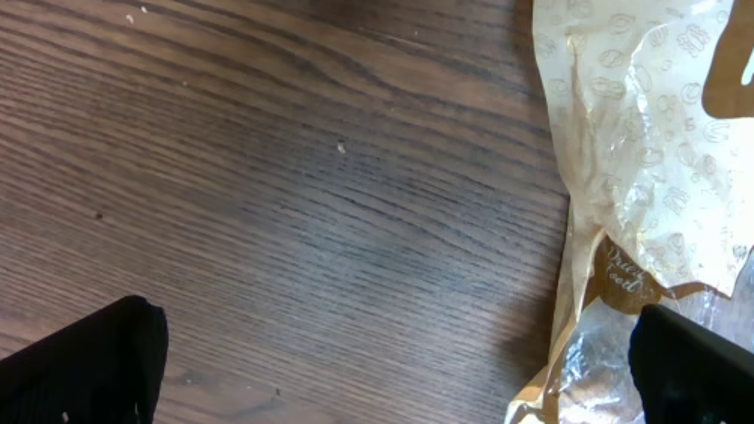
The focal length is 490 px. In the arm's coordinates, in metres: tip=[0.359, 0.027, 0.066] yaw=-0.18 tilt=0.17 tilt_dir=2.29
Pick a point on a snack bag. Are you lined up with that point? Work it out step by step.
Snack bag: pixel (703, 12)
Where the gripper would land: (420, 181)
Gap right in the image ≈ 0.066 m
Gap up in the image ≈ 0.058 m
Image right, in the arm's axes = (cos(yaw), sin(yaw)) = (cos(-0.18), sin(-0.18)) = (0.984, -0.179)
Image up, in the arm's axes = (-sin(yaw), cos(yaw)) = (0.179, 0.984)
Move = gap right · image right + gap up · image up = 0.066 · (0.984, -0.179) + 0.058 · (0.179, 0.984) = (0.075, 0.045) m
Goal = tip + move = (0.359, 0.027) + (0.075, 0.045) = (0.434, 0.072) m
Length of the move = √(0.075² + 0.045²) = 0.087 m
Lined up (within 0.02 m)? 0.087 ≥ 0.02, so no
